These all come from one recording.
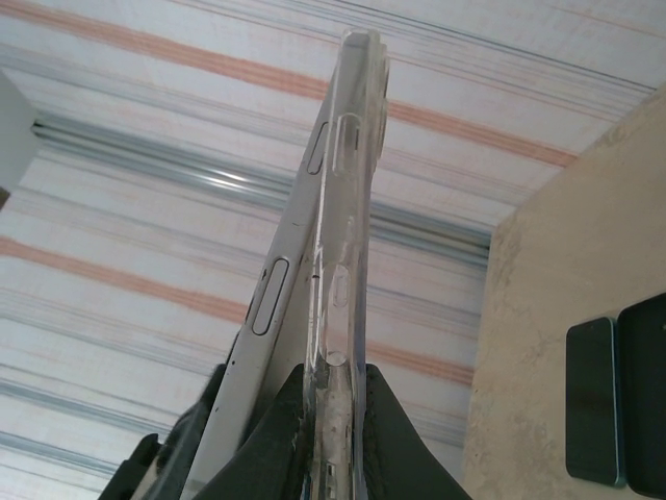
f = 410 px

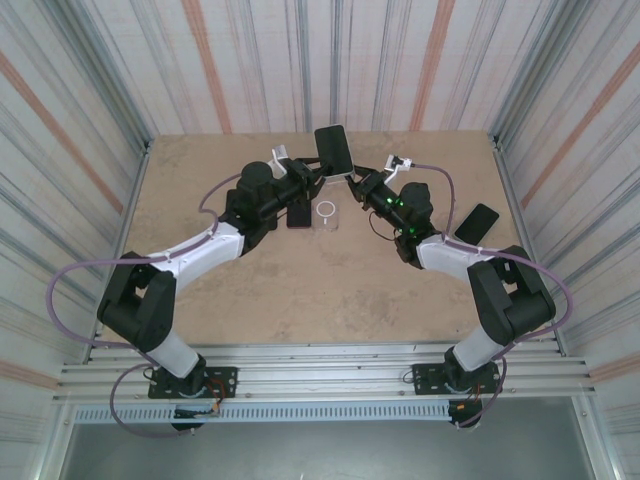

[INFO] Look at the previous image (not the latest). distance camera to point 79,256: 76.9 cm
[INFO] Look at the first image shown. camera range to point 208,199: 82.7 cm
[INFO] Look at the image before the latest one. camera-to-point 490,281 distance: 72.8 cm
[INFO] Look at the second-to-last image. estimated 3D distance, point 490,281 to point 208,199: 56.3 cm
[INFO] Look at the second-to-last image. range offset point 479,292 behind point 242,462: 74.3 cm
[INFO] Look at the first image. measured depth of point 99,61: 62.7 cm
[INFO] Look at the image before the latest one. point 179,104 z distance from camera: 67.8 cm
